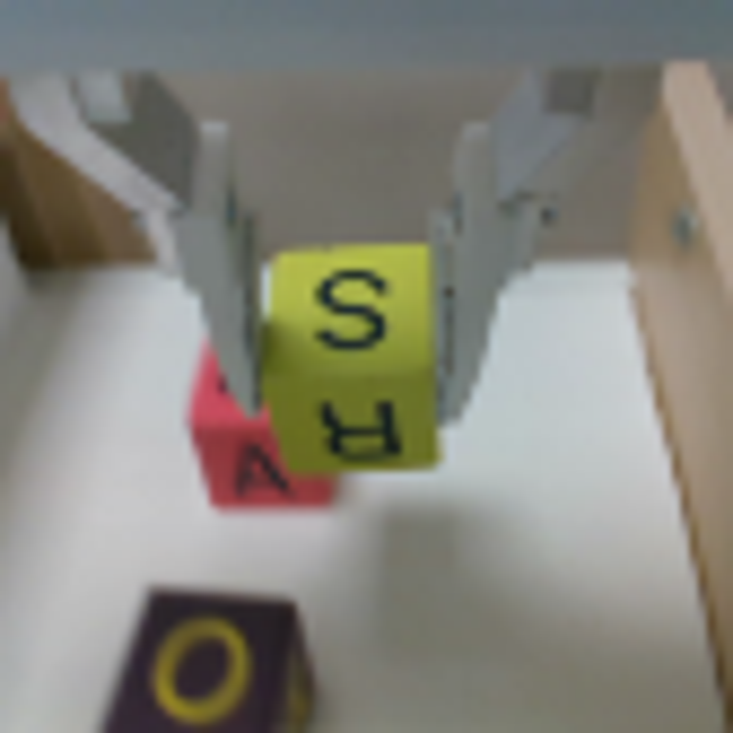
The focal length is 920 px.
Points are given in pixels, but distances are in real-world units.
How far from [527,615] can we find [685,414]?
2.71 inches

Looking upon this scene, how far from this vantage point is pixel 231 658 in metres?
0.195

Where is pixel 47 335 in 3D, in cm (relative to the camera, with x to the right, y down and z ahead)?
(-11.4, -1.1, 32.2)

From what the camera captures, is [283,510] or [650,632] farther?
[283,510]

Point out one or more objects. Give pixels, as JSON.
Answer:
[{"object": "yellow block", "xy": [362, 362]}]

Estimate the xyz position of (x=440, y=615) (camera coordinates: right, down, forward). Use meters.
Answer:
(0.017, 0.064, 0.237)

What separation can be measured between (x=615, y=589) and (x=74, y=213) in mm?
232

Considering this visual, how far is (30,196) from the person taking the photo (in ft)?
1.086

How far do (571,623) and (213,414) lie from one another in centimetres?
10.6

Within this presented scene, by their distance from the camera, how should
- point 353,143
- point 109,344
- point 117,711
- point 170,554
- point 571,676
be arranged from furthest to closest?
point 353,143 > point 109,344 > point 170,554 > point 571,676 > point 117,711

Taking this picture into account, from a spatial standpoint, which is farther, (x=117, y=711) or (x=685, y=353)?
(x=685, y=353)

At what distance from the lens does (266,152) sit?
395 millimetres

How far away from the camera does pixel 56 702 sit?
0.738ft

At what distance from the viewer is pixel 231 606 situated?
0.668ft

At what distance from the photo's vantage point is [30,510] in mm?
268

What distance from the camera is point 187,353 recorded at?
0.313m

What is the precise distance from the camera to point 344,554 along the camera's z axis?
0.825ft

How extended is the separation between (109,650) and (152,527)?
0.038 meters
